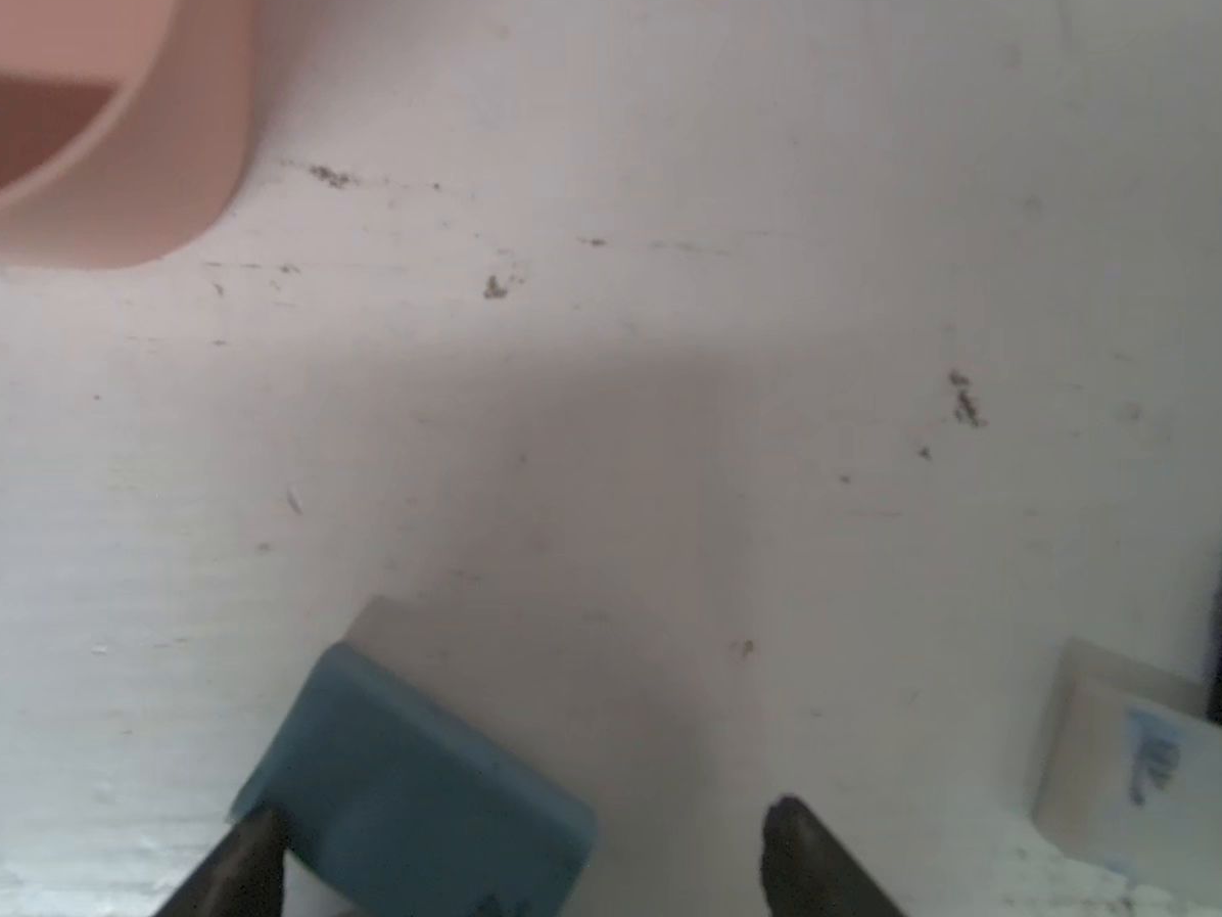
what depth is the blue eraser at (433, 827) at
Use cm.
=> 9.3 centimeters
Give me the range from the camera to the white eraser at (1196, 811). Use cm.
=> 10.3 centimeters
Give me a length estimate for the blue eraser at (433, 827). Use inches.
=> 1.7 inches
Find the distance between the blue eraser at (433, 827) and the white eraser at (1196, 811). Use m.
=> 0.114 meters
